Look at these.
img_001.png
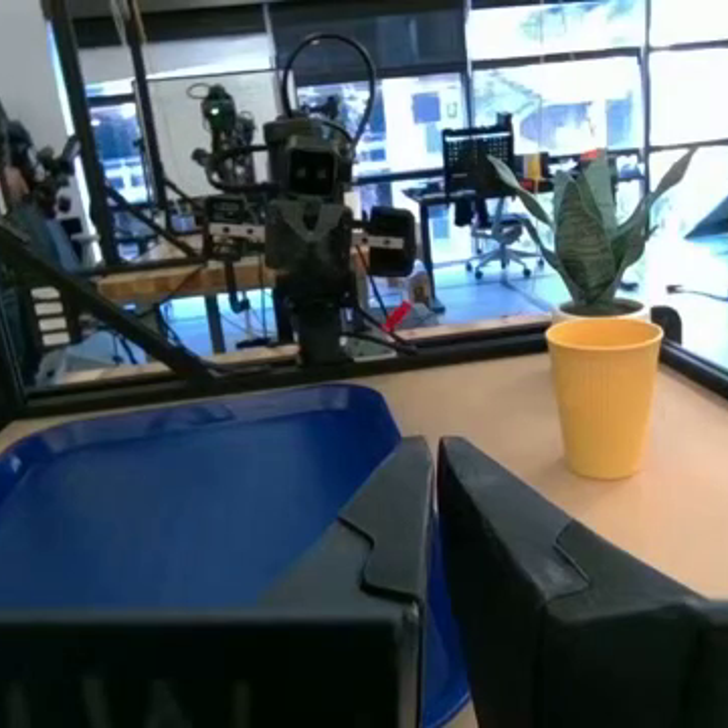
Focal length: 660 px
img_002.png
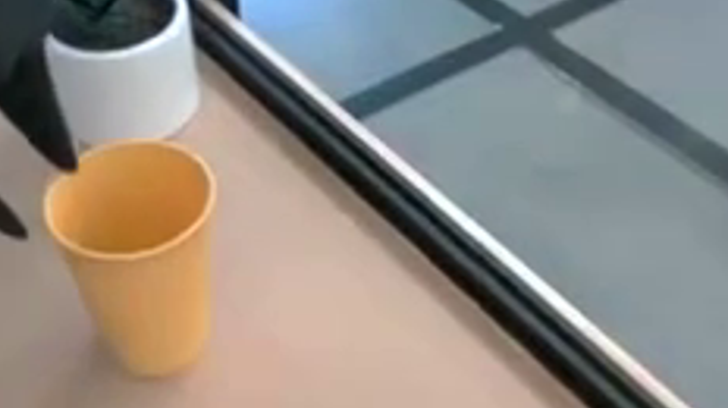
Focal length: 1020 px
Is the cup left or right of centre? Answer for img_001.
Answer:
Right.
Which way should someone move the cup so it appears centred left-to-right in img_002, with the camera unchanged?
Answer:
Right.
